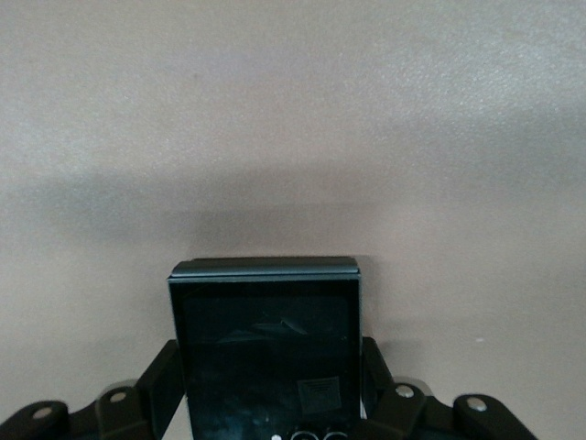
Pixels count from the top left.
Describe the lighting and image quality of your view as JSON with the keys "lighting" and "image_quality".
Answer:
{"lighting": "dim and uneven, with soft shadows and a brighter patch at the upper right", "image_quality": "somewhat grainy, with muted colours"}
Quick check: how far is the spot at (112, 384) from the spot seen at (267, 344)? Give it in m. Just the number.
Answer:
0.083
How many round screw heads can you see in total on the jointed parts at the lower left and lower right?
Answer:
There are four round screw heads, two on each side.
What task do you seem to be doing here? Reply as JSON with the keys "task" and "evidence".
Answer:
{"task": "unclear", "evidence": "only a plain pale surface and a glossy dark boxy part between the black arms are in view, so no specific action is shown"}
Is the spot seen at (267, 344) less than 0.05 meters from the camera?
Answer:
nope
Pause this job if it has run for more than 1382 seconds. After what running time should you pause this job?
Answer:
1382 seconds
